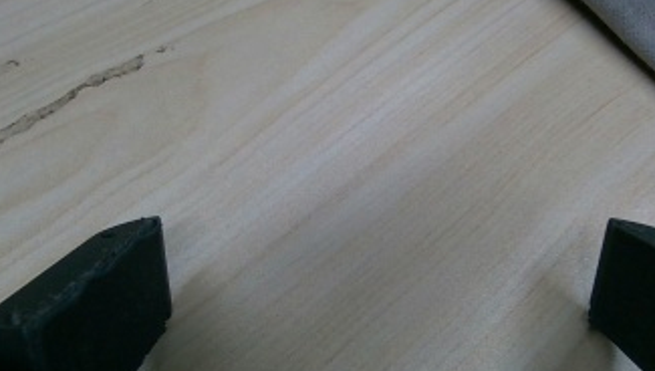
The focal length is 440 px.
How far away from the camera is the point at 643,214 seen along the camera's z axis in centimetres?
11.1

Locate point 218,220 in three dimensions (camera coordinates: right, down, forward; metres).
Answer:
(-0.028, 0.009, 0.112)

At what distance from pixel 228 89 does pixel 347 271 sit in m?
0.065

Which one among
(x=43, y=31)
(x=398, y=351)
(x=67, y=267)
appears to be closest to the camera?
(x=67, y=267)

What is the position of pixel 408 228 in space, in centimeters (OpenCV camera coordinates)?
(2.0, 1.1, 11.0)

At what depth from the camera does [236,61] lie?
0.137 meters

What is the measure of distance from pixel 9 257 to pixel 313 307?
0.076m

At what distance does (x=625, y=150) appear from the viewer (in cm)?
12.0

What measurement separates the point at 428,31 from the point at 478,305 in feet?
0.289

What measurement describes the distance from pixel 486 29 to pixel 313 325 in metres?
0.108

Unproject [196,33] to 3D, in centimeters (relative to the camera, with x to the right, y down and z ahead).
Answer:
(-4.2, -4.9, 14.3)

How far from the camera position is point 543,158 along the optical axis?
0.119 metres

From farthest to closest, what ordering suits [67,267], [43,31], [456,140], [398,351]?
[43,31] > [456,140] > [398,351] > [67,267]

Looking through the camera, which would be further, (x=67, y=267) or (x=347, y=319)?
(x=347, y=319)

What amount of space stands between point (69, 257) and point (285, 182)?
0.056 metres

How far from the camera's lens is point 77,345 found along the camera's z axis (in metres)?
0.061

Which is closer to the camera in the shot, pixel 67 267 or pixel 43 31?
pixel 67 267

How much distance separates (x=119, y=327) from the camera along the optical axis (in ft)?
0.234

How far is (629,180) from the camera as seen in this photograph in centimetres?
11.5

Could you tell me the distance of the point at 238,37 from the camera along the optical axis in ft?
0.466

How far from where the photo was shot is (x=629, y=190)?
0.373 feet

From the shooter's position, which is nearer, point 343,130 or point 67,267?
point 67,267
